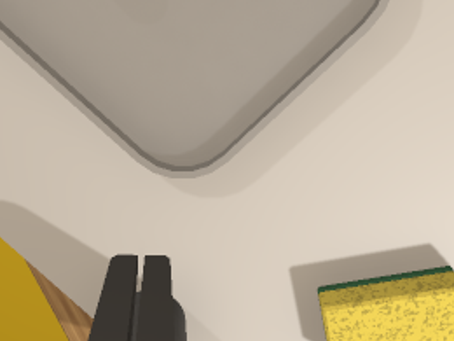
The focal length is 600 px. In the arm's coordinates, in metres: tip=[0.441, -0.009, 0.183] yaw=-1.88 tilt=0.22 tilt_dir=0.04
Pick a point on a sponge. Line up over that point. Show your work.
Sponge: pixel (395, 320)
Spot straight below the gripper: (197, 66)
Offset right in the image ≈ 0.130 m
Offset up in the image ≈ -0.150 m
Image right, in the arm's axes = (cos(yaw), sin(yaw)) = (cos(-1.88), sin(-1.88)) = (-0.304, -0.953)
Image up, in the arm's axes = (-sin(yaw), cos(yaw)) = (0.953, -0.304)
Move = offset right * image right + offset up * image up = 0.130 * (-0.304, -0.953) + (-0.150) * (0.953, -0.304) = (-0.182, -0.078) m
New position = tip + move = (0.441, -0.009) + (-0.182, -0.078) = (0.259, -0.087) m
Distance to move = sqrt((-0.182)^2 + (-0.078)^2) = 0.198 m
Already lined up (within 0.02 m)? 0.198 >= 0.02, so no
